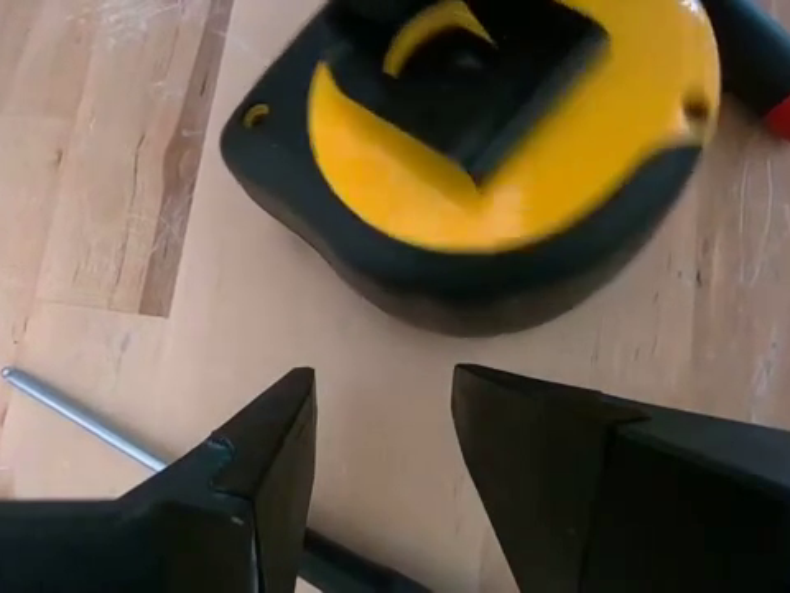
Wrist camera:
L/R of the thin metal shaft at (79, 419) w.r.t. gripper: Left.
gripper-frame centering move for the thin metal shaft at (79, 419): 82 mm to the left, 25 mm down.
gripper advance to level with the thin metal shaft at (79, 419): 30 mm.
